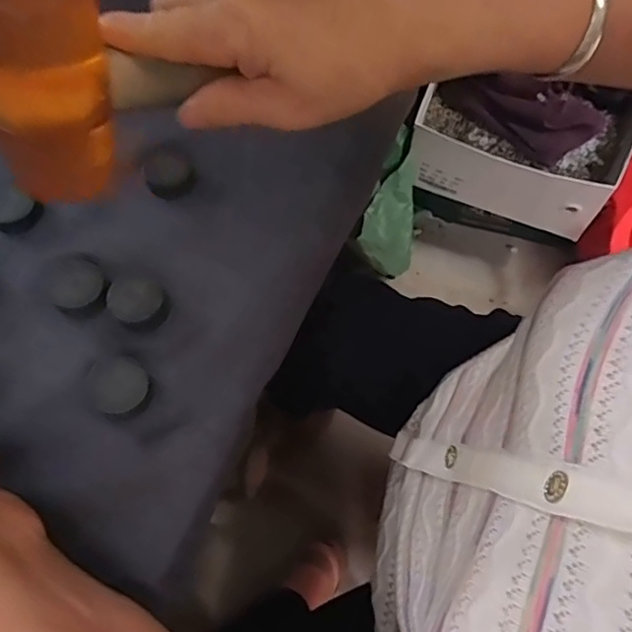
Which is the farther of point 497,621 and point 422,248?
point 422,248

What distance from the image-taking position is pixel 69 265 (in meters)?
0.355

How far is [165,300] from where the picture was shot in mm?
356

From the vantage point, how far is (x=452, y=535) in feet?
0.925

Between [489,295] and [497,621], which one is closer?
[497,621]

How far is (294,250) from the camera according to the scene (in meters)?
0.380

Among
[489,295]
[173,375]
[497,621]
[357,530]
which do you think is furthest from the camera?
[489,295]

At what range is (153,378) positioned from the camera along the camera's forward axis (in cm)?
33.6

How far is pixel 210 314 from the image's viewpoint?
356 mm

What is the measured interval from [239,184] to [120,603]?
256 millimetres

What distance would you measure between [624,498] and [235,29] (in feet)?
0.716

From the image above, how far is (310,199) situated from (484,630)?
0.887 feet

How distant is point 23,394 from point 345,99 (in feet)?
0.794

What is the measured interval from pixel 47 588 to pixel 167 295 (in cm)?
16.9

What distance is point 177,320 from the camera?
1.158 feet

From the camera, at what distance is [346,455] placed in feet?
2.593

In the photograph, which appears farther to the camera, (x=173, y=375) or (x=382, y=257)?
(x=382, y=257)

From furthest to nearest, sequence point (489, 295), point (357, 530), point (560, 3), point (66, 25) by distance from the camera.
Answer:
point (489, 295), point (357, 530), point (560, 3), point (66, 25)

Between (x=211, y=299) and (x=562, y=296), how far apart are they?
0.201m

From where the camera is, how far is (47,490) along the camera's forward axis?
305 mm

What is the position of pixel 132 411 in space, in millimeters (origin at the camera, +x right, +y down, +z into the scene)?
(-103, 54, 325)

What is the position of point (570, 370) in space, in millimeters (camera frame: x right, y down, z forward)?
(102, 22, 234)

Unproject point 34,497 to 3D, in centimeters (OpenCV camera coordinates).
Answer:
(-14.6, 9.4, 30.3)
